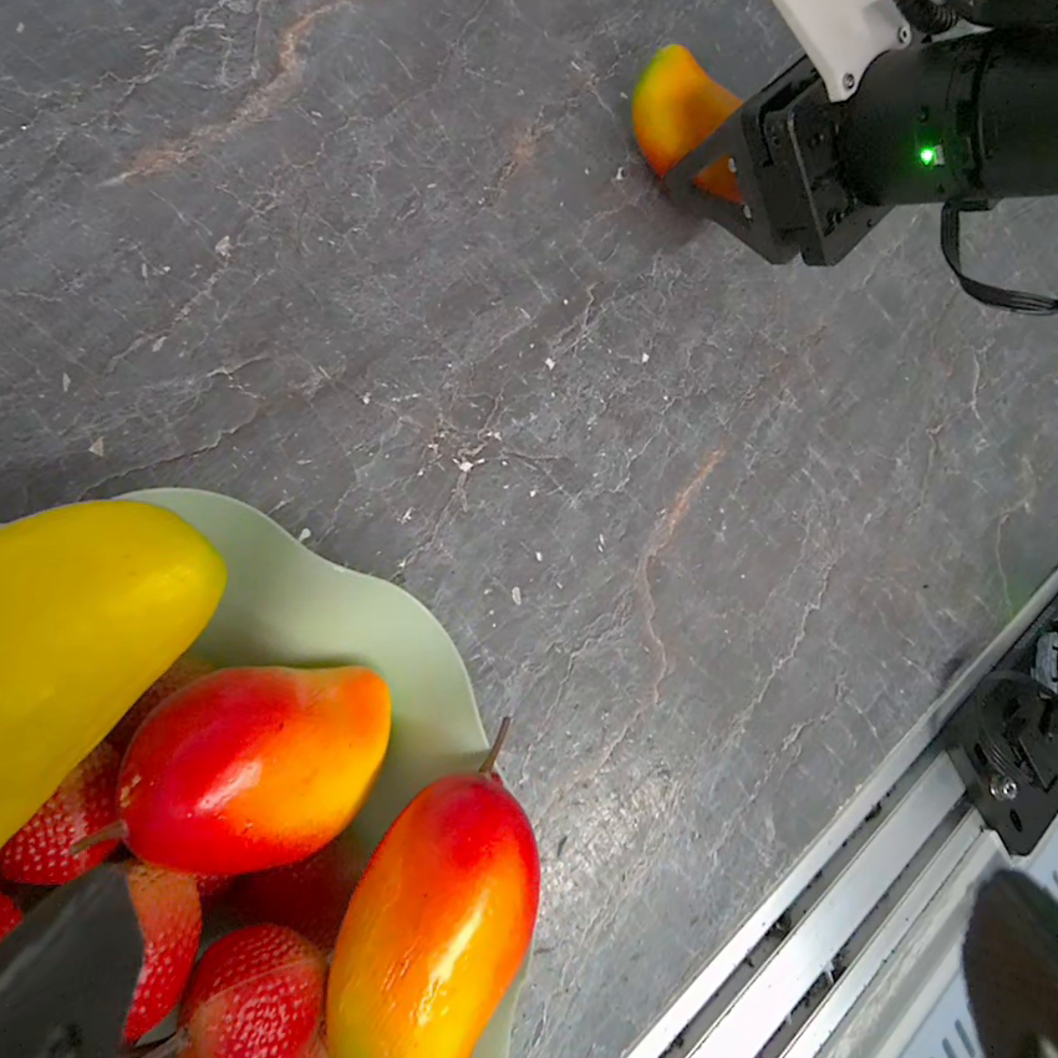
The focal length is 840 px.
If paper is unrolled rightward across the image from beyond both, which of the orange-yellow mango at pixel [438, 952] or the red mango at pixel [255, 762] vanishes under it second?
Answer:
the orange-yellow mango
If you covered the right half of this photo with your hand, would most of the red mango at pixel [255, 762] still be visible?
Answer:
yes
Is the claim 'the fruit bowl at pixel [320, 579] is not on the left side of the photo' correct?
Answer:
no
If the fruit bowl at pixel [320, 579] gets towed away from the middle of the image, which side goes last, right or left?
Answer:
right
